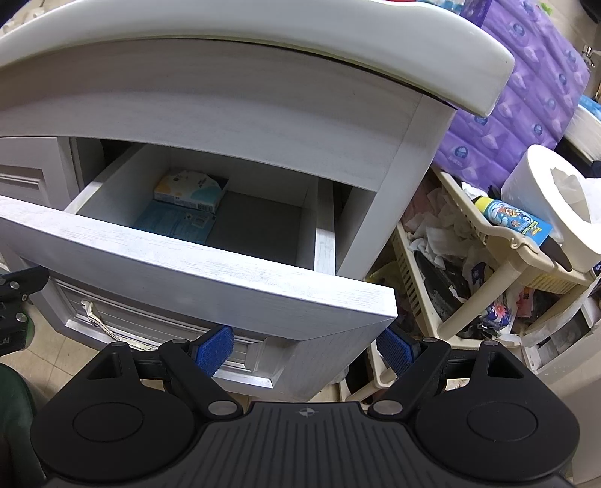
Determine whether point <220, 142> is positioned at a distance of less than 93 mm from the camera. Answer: No
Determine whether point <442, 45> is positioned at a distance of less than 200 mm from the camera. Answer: Yes
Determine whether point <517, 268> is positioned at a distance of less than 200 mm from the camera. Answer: No
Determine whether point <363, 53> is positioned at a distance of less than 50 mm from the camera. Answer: No
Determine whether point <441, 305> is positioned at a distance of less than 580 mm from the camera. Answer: Yes
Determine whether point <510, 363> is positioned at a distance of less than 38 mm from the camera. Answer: No
